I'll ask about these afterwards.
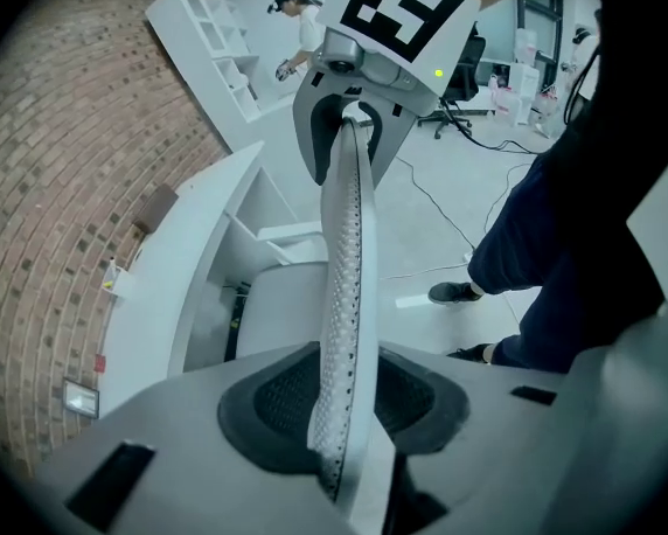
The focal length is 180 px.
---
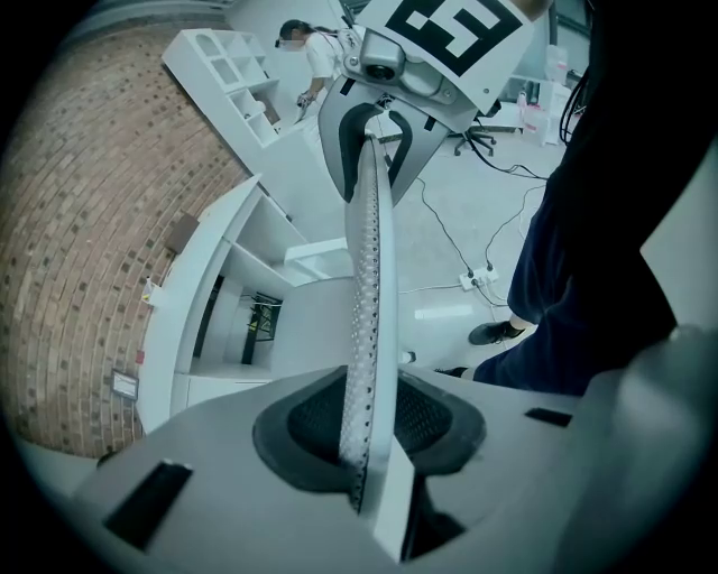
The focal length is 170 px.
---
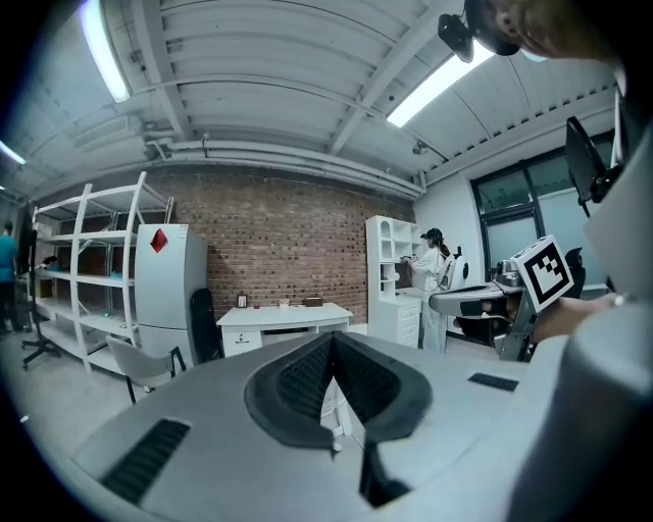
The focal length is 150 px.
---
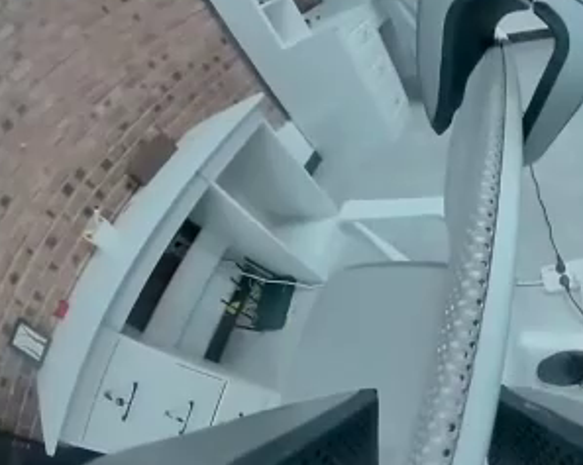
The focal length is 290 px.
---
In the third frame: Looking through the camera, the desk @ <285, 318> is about 128.5 centimeters away.
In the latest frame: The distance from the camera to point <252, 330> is 142.6 centimeters.
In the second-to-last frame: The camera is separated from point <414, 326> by 165.9 centimeters.
